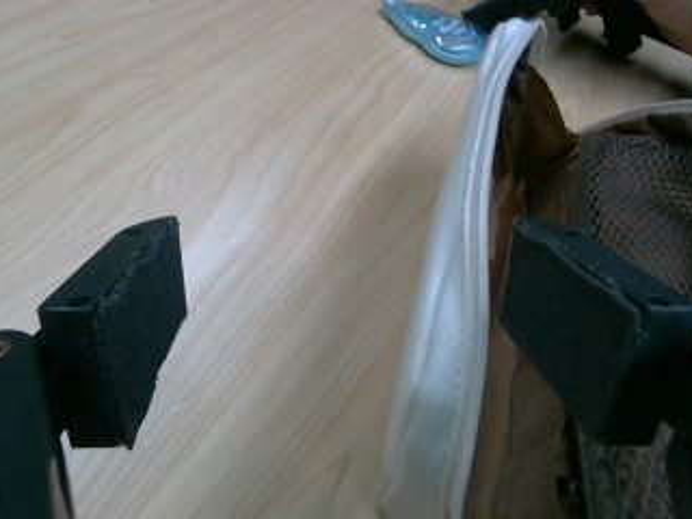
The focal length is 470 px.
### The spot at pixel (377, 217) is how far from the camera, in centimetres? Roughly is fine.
around 26 cm

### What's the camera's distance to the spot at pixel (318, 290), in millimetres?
around 229 mm

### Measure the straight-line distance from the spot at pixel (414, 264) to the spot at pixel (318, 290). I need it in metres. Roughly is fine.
around 0.06 m

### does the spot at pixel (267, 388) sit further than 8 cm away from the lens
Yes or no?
yes

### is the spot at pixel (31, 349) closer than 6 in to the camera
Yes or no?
yes

